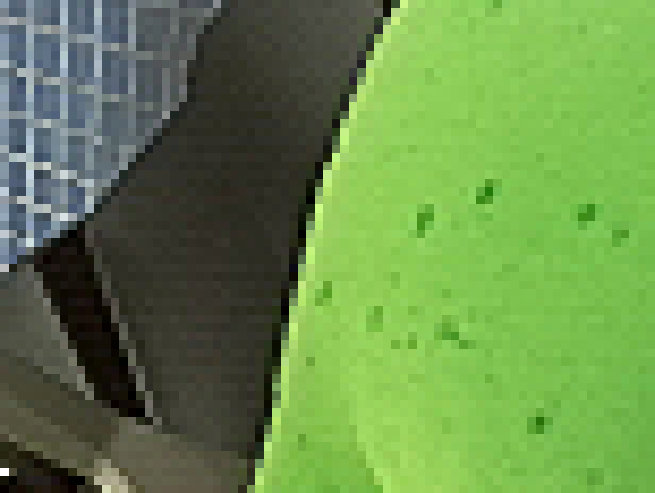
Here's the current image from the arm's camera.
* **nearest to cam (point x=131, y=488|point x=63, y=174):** point x=131, y=488
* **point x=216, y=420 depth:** 468 mm
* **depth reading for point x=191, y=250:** 481 mm
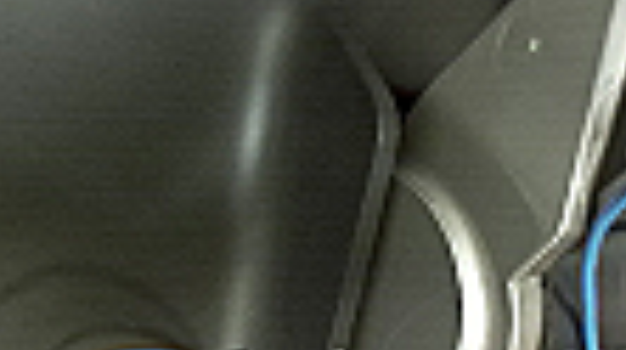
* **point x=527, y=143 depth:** 165 mm
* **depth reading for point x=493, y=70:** 176 mm
